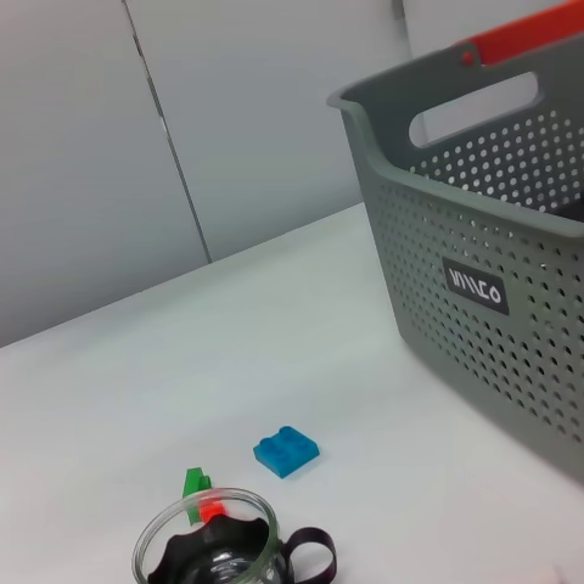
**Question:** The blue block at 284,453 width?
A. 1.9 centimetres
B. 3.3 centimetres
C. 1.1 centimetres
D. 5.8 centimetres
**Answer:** B. 3.3 centimetres

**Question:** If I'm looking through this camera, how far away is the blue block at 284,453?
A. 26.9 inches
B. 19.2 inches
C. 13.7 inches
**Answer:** B. 19.2 inches

